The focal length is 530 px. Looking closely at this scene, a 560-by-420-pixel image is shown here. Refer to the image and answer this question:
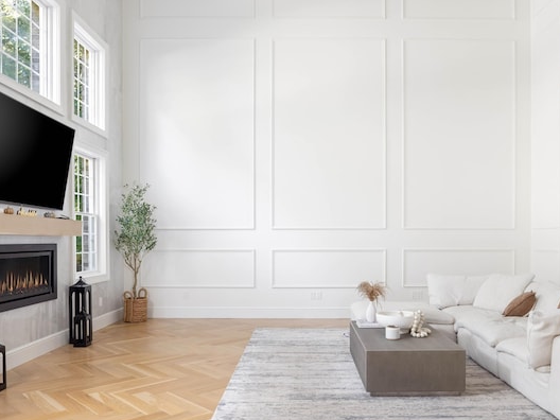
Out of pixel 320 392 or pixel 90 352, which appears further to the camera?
pixel 90 352

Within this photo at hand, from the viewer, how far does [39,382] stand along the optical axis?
4.28m

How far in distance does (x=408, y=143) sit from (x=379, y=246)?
1552 mm

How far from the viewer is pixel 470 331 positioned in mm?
4820

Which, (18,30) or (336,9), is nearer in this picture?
(18,30)

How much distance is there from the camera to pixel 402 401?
11.8 ft

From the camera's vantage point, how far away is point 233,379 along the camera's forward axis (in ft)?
14.0

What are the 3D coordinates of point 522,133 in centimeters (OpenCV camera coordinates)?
(353, -112, 758)

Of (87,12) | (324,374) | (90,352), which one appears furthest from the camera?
(87,12)

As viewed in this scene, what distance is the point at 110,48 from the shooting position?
7.27 m

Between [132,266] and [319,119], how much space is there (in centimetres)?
335

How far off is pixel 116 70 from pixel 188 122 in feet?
3.94

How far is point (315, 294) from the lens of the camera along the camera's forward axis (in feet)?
24.7

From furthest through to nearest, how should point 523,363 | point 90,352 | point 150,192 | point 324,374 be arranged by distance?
point 150,192
point 90,352
point 324,374
point 523,363

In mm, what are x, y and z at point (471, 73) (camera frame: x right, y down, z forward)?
(2794, -1989, 7621)

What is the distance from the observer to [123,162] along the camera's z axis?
7.69 meters

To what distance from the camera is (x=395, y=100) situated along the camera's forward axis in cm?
763

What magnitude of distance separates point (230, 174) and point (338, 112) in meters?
1.79

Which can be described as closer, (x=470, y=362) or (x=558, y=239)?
(x=470, y=362)

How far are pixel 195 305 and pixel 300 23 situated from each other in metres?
4.33

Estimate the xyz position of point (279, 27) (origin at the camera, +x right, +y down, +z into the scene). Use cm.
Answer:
(-1, -265, 767)

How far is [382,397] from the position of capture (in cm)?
370

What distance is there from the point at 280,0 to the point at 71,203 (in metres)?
4.14
